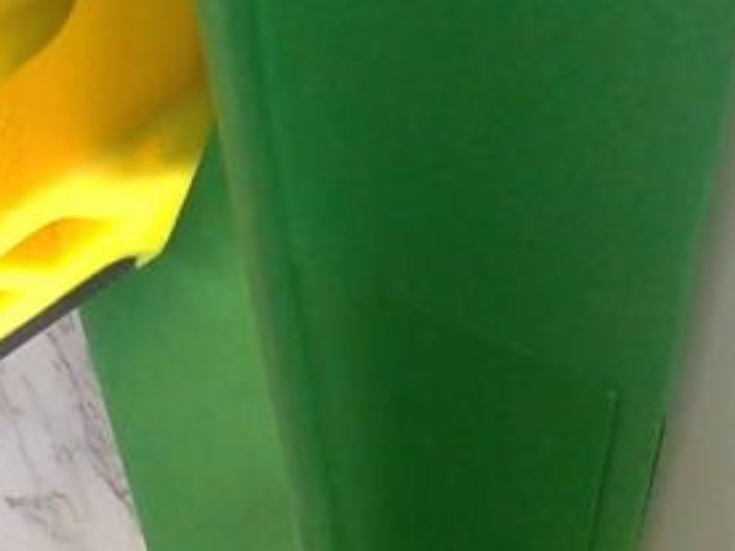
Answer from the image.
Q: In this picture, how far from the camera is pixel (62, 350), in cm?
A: It's about 15.5 cm away.
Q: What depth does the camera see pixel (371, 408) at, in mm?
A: It's about 92 mm away.
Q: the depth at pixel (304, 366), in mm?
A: Somewhere near 97 mm.
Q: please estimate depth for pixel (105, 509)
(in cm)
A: That's 14.5 cm.
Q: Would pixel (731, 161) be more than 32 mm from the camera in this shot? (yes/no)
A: Yes
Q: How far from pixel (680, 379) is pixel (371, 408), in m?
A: ~0.029 m
